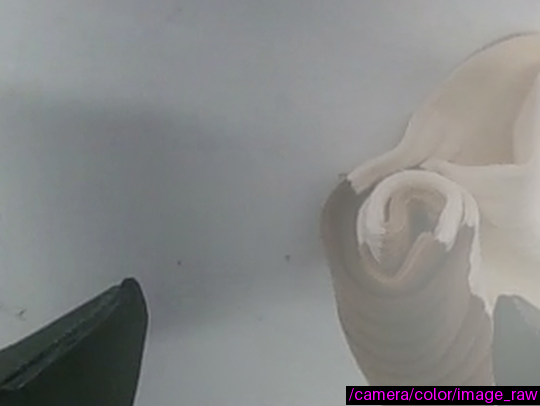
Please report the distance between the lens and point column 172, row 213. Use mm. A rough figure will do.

166 mm

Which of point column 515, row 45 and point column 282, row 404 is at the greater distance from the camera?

point column 282, row 404

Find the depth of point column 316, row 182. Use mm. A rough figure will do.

172 mm

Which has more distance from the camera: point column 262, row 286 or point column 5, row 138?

point column 262, row 286

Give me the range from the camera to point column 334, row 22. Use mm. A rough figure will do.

156 mm

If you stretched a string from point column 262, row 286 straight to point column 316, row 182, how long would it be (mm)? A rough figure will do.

29 mm

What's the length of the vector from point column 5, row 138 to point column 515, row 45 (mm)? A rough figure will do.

111 mm

